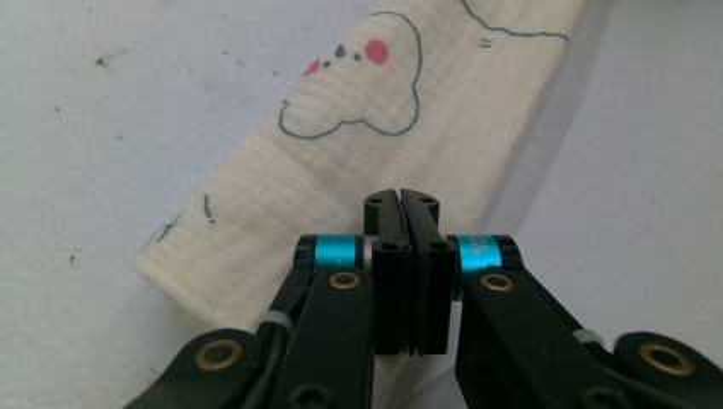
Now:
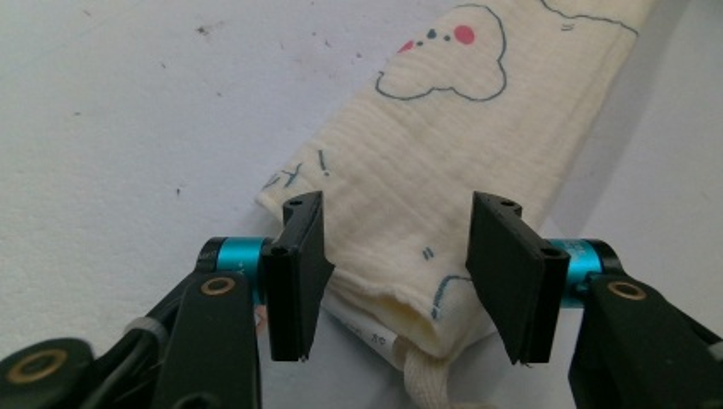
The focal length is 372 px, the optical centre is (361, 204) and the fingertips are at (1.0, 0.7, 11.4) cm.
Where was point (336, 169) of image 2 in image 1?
[225, 215]
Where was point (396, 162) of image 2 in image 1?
[301, 206]
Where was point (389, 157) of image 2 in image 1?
[292, 201]
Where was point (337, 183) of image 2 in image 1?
[225, 230]
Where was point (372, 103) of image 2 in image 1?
[274, 143]
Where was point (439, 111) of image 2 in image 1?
[349, 150]
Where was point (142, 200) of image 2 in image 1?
[31, 273]
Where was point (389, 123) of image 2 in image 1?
[294, 168]
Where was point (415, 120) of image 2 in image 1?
[323, 163]
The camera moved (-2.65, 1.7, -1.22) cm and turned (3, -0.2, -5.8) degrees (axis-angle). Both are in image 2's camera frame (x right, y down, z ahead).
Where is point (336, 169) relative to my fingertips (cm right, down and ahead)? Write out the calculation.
In image 1: (225, 215)
Lens distortion: small
With the camera's turn undone = (225, 215) rotated by (-3, 0.2, 5.8) degrees = (225, 221)
Shift in x = 225 - 336 = -111 px
Pixels from centre = 225 - 361 = -136 px
Depth = (focal length * move right - pixels from centre * move ahead) / shift = (372 * (-2.65) - (-136) * (-1.22)) / (-111) = (-985.8 - 165.92) / (-111) = -1151.72 / (-111) = 10.4 cm
Right of the camera = (x - centre x) * depth / focal length = (336 - 361) * 10.4 / 372 = -0.7 cm
Down from the camera = (y - centre y) * depth / focal length = (169 - 204) * 10.4 / 372 = -1.0 cm
Offset = (right, down, depth) - fingertips = (-0.7, -1.0, 10.4) - (1.0, 0.7, 11.4) = (-1.7, -1.7, -1.0) cm
Between the fingers? no
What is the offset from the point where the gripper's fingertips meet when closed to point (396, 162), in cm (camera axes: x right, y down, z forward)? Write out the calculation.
In image 1: (301, 206)
Lens distortion: small
With the camera's turn undone = (301, 206) rotated by (-3, 0.2, 5.8) degrees = (301, 219)
Shift in x = 301 - 396 = -95 px
Pixels from centre = 301 - 361 = -60 px
Depth = (focal length * move right - pixels from centre * move ahead) / shift = (372 * (-2.65) - (-60) * (-1.22)) / (-95) = (-985.8 - 73.2) / (-95) = -1059 / (-95) = 11.1 cm
Right of the camera = (x - centre x) * depth / focal length = (396 - 361) * 11.1 / 372 = 1.0 cm
Down from the camera = (y - centre y) * depth / focal length = (162 - 204) * 11.1 / 372 = -1.3 cm
Offset = (right, down, depth) - fingertips = (1.0, -1.3, 11.1) - (1.0, 0.7, 11.4) = (0.0, -2.0, -0.3) cm
Between the fingers? no
